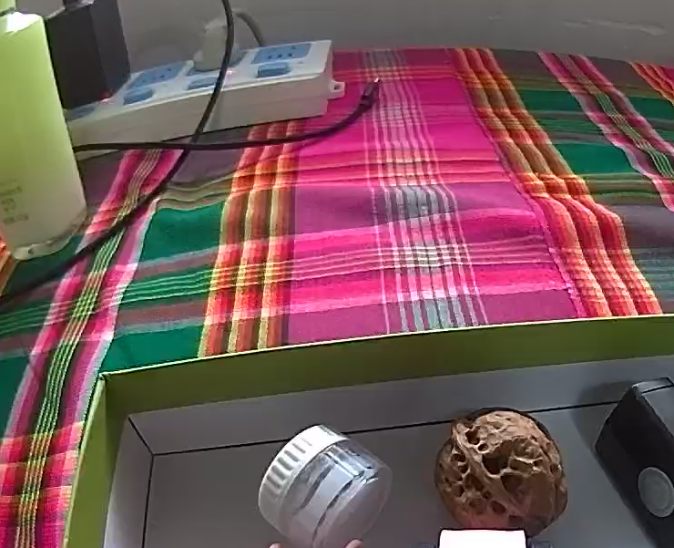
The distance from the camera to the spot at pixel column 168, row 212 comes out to 250 millimeters.
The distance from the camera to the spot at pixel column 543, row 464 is 107 millimeters.
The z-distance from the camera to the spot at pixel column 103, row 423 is 125 millimeters.
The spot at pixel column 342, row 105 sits 325 millimeters from the camera.
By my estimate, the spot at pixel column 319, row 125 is 304 millimeters from the camera.
